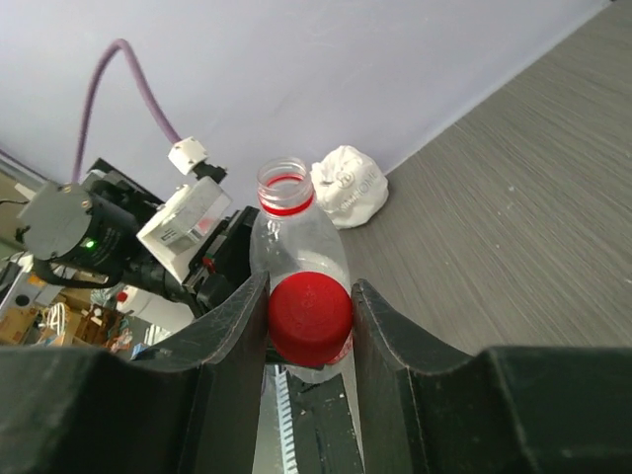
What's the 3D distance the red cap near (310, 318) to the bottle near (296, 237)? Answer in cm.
I'd say 9.2 cm.
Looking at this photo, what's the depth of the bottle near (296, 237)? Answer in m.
It's roughly 0.218 m from the lens.
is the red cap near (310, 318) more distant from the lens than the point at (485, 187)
no
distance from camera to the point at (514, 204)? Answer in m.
Somewhere near 0.542 m.
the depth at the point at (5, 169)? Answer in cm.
Roughly 69.2 cm from the viewpoint.
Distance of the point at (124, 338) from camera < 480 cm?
yes
